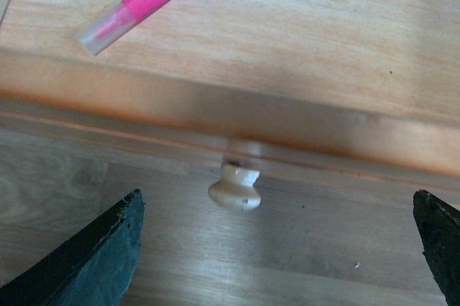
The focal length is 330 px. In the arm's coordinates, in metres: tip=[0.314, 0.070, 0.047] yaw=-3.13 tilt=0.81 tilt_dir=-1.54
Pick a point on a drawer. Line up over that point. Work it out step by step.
Drawer: at (311, 125)
Spot straight below the gripper: (264, 206)
Gap right in the image ≈ 0.009 m
Gap up in the image ≈ 0.018 m
Image right, in the arm's axes = (cos(yaw), sin(yaw)) = (cos(-3.13), sin(-3.13)) = (-1.000, -0.012)
Image up, in the arm's axes = (-sin(yaw), cos(yaw)) = (0.012, -1.000)
Move = gap right × image right + gap up × image up = 0.009 × (-1.000, -0.012) + 0.018 × (0.012, -1.000) = (-0.009, -0.018) m
Target = tip + move = (0.314, 0.070) + (-0.009, -0.018) = (0.305, 0.052) m
Distance to move = √((-0.009)² + (-0.018)²) = 0.02012 m
Lined up before the move (within 0.02 m)? 0.02012 ≥ 0.02, so no
